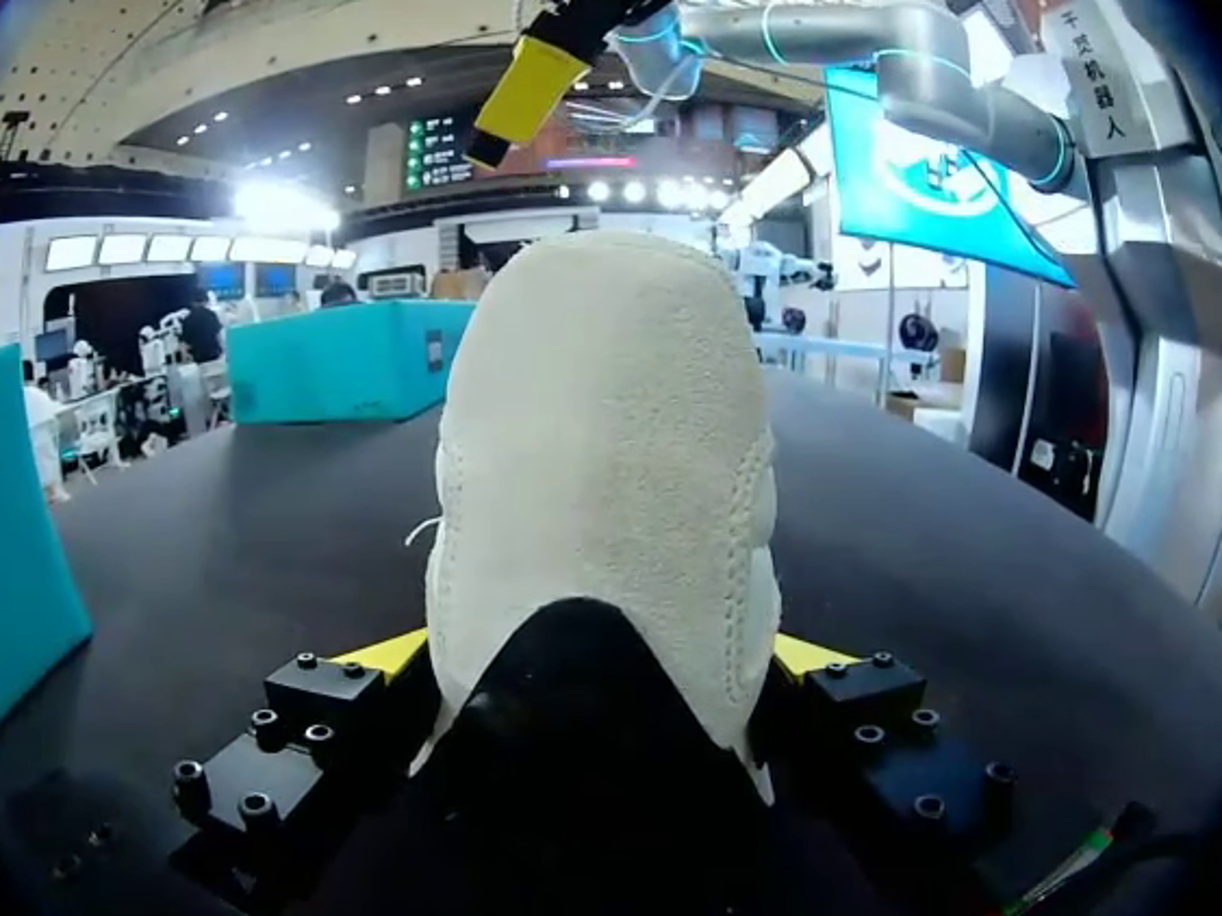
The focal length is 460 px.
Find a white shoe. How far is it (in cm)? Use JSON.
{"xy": [604, 450], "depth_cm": 7.6}
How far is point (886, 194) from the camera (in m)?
1.083
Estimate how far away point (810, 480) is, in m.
0.319
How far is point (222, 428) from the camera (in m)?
0.483
